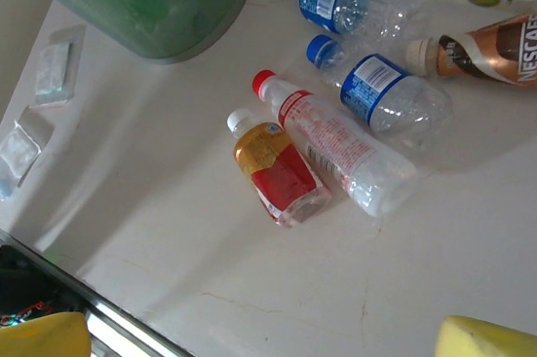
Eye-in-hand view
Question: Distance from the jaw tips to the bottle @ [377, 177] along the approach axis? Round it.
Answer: 21 centimetres

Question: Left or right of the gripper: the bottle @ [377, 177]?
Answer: right

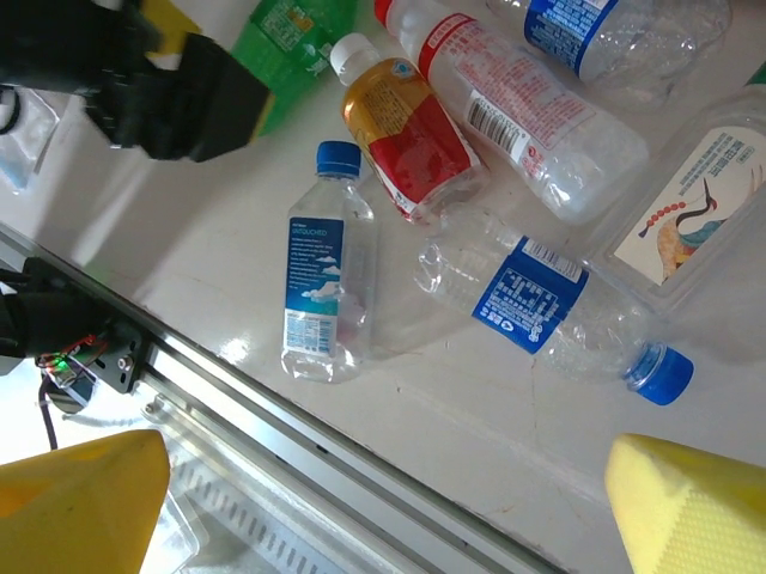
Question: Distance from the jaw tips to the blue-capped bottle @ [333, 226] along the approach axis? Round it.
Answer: 22 centimetres

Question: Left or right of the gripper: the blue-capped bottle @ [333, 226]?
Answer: left

